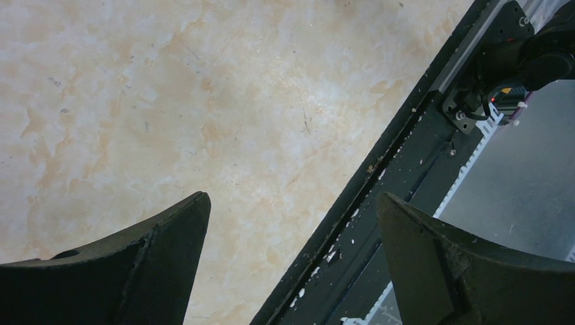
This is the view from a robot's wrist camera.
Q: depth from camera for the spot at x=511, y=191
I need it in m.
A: 0.488m.
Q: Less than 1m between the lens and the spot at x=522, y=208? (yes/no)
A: Yes.
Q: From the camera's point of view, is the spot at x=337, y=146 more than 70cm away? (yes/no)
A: No.
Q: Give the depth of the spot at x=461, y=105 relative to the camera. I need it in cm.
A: 41.5cm.
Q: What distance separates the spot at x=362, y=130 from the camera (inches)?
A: 14.9in.
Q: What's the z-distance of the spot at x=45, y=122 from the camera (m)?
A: 0.263m.
